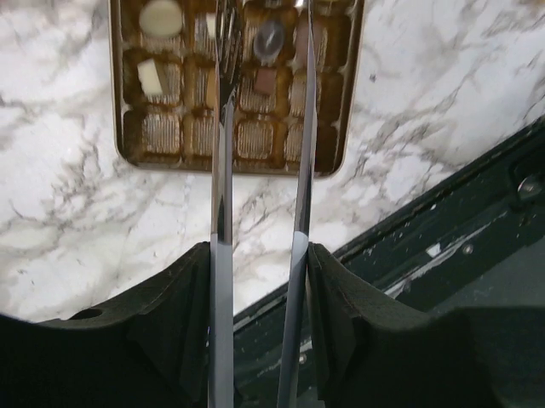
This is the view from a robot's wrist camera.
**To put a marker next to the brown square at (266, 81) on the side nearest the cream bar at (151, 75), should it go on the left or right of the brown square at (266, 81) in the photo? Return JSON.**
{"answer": "left"}

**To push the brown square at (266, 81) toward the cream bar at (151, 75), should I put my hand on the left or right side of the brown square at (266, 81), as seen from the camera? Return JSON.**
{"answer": "right"}

